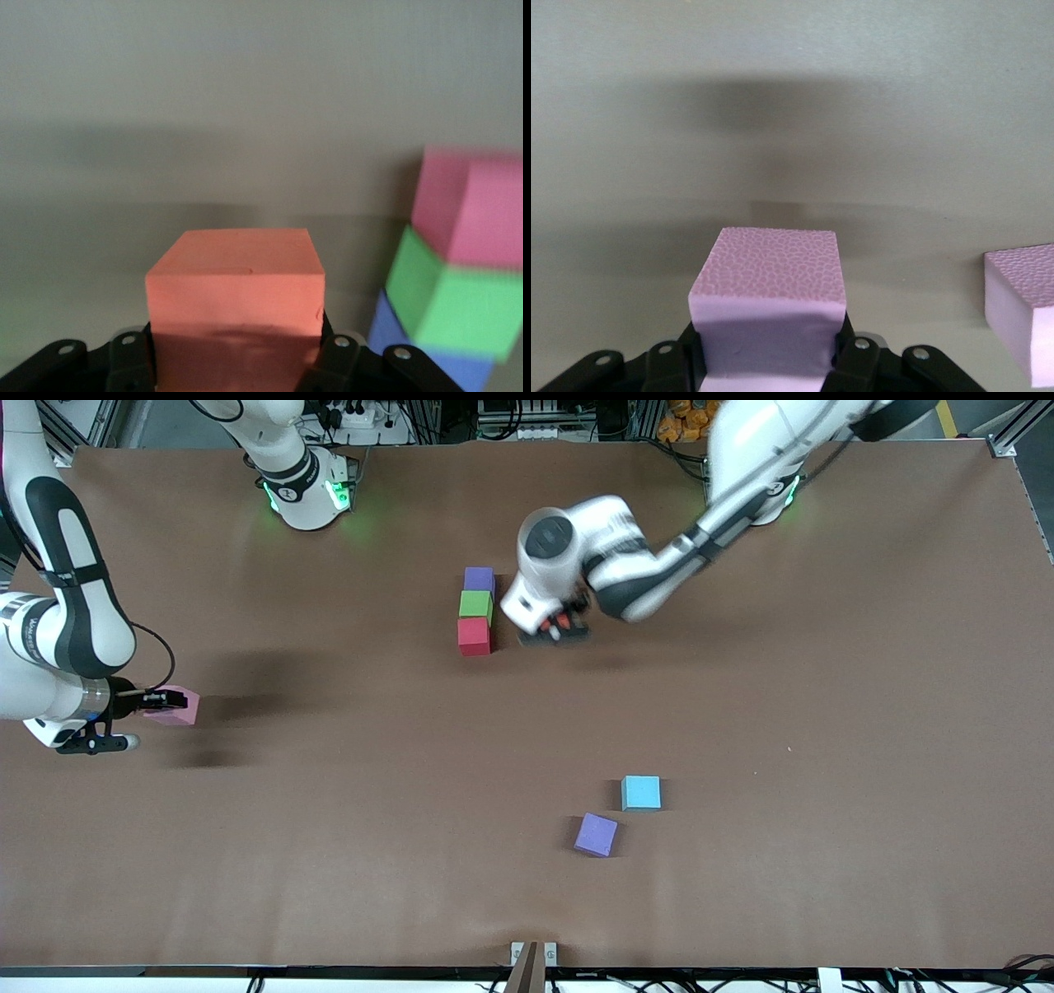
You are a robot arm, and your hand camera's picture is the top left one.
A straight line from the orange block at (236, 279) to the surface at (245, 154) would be 137mm long.
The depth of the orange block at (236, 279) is 107mm.
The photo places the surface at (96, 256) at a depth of 267mm.
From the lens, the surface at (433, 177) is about 212mm away.
